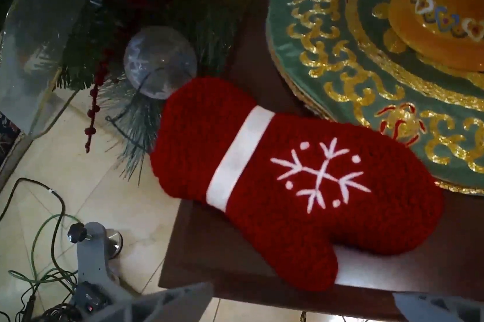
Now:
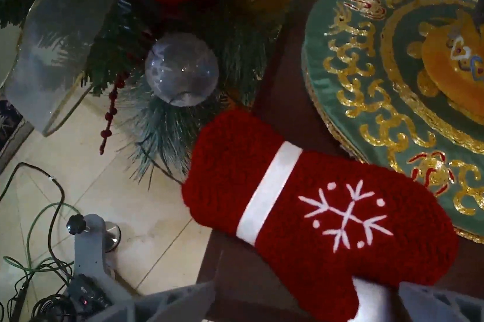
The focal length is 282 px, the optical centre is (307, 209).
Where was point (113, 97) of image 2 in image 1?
[95, 94]
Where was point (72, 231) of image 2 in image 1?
[74, 240]
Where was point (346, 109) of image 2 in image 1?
[310, 70]
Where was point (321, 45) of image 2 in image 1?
[284, 14]
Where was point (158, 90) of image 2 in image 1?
[137, 84]
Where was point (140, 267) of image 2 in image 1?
[144, 272]
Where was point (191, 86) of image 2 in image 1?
[170, 77]
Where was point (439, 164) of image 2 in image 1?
[408, 115]
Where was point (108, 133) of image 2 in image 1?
[92, 130]
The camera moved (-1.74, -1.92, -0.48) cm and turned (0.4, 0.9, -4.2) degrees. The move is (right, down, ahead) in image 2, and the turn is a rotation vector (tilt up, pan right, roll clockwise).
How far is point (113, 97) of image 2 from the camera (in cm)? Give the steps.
Same point in image 1: (95, 94)
Lens distortion: too large to triangulate
Depth ~ 26.3 cm
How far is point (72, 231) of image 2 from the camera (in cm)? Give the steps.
Same point in image 1: (74, 240)
Lens distortion: too large to triangulate
Depth ~ 70.3 cm
